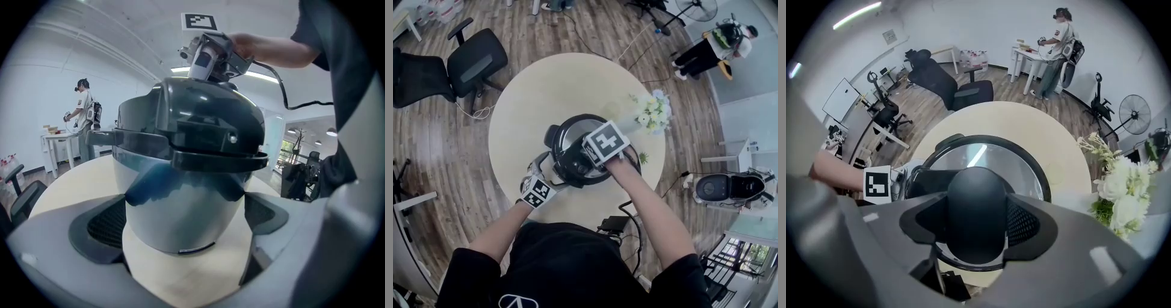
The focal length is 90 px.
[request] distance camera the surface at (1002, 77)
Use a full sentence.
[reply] Along the camera's viewing axis, the surface at (1002, 77) is 1.89 meters out.
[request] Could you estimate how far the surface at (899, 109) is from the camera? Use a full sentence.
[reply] Looking through the camera, the surface at (899, 109) is about 1.79 meters away.
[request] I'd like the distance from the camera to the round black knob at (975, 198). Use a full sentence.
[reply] The range from the camera to the round black knob at (975, 198) is 0.09 meters.
